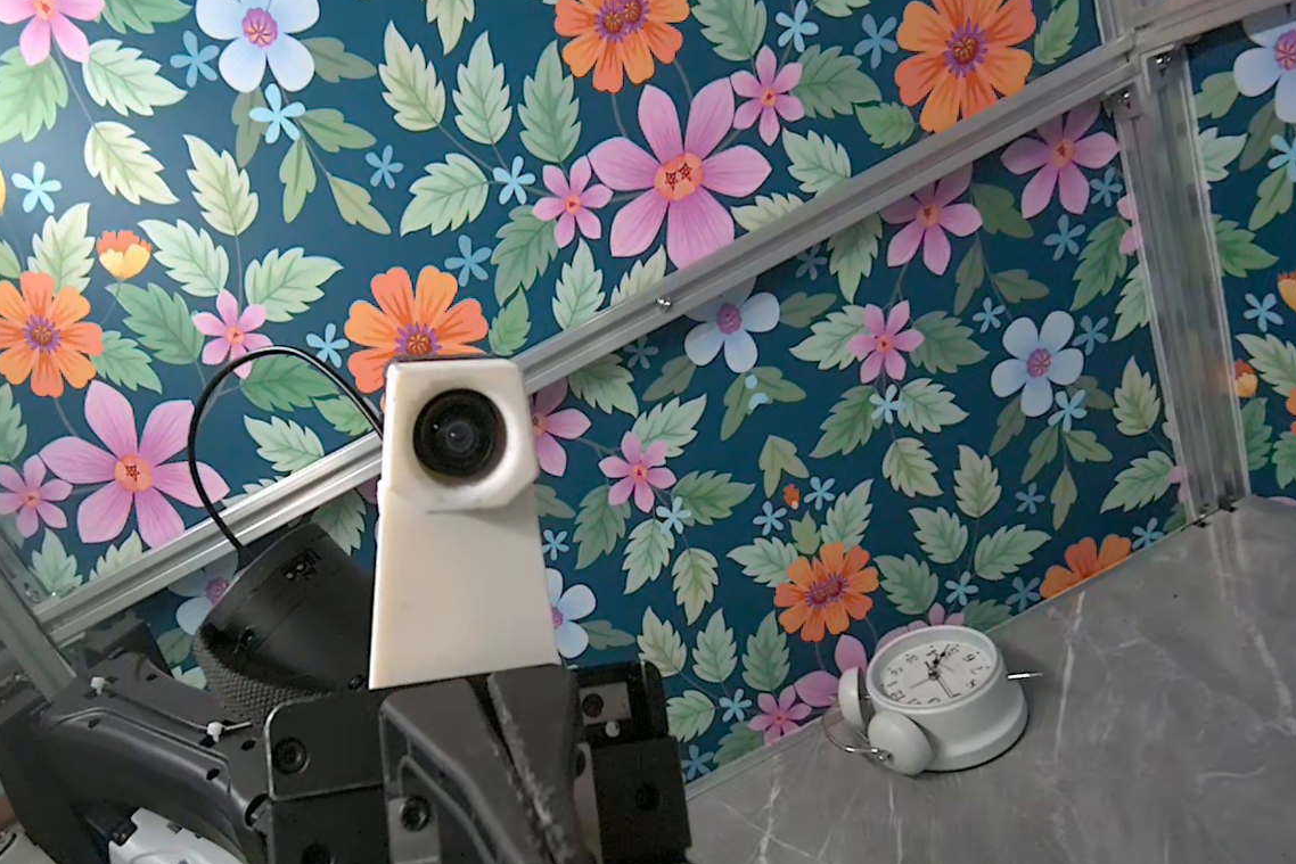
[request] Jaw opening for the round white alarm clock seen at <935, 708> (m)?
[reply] Somewhere near 0.119 m.
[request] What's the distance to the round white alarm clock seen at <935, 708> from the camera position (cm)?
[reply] Around 59.0 cm.
